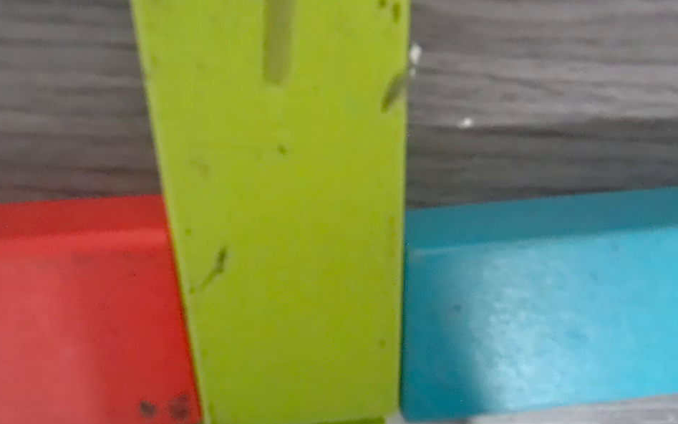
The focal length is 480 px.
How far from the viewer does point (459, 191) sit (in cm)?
7.7

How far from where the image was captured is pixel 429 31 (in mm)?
67

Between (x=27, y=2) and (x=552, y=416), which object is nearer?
(x=27, y=2)

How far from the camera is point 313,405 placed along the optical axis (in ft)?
0.232

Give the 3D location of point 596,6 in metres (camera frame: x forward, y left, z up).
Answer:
(0.068, -0.036, 0.027)

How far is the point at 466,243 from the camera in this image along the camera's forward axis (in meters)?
0.066

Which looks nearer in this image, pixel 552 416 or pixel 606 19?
pixel 606 19

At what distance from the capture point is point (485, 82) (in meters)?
0.070

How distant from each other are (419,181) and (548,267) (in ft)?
0.072

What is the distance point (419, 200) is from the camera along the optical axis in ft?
0.253

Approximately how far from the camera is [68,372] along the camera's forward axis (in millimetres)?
65

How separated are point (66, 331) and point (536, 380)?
6.9 cm

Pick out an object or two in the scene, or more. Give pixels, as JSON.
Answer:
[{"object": "top lime block", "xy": [283, 196]}]

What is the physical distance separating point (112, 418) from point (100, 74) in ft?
0.150

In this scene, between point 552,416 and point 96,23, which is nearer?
point 96,23

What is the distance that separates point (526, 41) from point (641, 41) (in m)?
0.017

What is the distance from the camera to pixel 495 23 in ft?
0.221

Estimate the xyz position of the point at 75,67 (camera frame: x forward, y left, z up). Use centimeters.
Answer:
(6.4, 3.5, 1.8)
